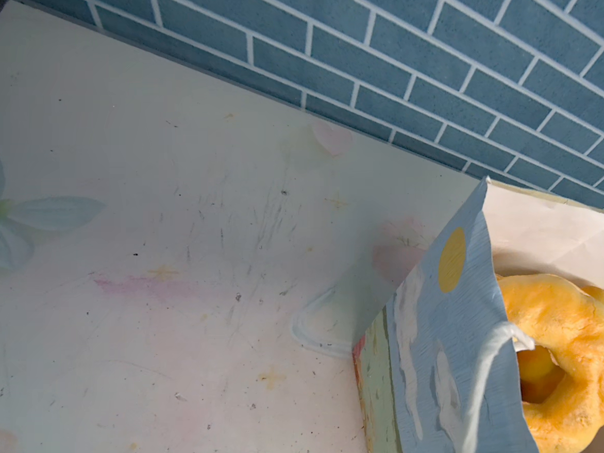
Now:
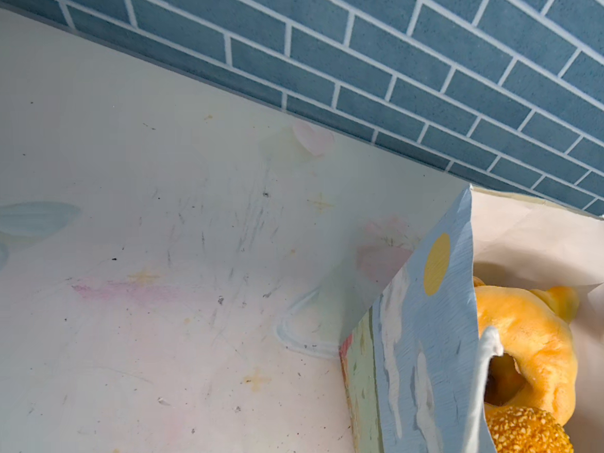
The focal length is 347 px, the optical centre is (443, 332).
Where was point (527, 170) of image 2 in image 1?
[546, 171]
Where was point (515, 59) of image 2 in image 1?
[536, 57]
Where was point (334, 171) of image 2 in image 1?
[352, 170]
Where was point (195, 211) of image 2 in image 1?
[215, 208]
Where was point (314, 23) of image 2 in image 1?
[335, 22]
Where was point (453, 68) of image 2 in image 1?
[473, 67]
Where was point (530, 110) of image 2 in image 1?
[550, 109]
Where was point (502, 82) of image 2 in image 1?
[522, 81]
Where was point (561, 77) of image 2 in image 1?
[583, 76]
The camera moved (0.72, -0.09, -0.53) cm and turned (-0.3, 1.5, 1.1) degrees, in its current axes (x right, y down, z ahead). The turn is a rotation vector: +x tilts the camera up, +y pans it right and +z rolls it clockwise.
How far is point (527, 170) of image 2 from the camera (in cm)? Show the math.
In image 1: (546, 171)
Lens distortion: small, but non-square pixels can throw off triangulation
Depth by eye ~ 57.7 cm
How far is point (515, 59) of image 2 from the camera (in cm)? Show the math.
In image 1: (536, 57)
Lens distortion: small, but non-square pixels can throw off triangulation
Depth by eye ~ 42.2 cm
